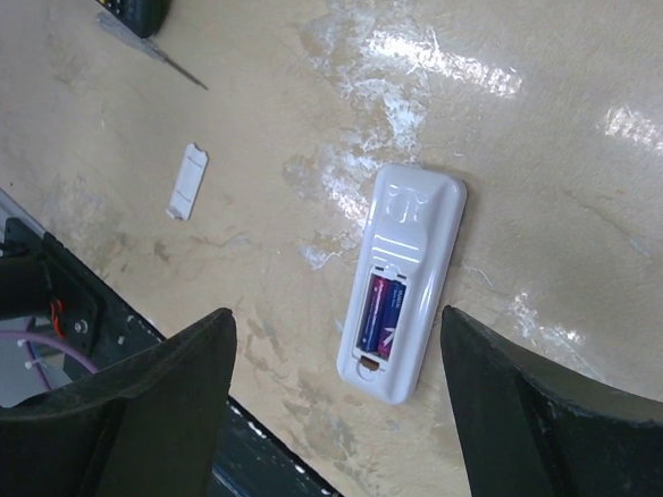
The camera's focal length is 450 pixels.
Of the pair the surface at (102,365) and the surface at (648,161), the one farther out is the surface at (102,365).
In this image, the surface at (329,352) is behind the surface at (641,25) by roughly 10.7 centimetres.
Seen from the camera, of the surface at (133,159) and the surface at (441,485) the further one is the surface at (133,159).
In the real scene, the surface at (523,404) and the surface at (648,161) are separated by 16.2 centimetres, point to point.
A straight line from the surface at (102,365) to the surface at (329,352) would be 27.8 centimetres long.
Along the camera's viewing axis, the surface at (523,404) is 7.8 centimetres out.
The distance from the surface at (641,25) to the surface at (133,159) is 36.5 centimetres.
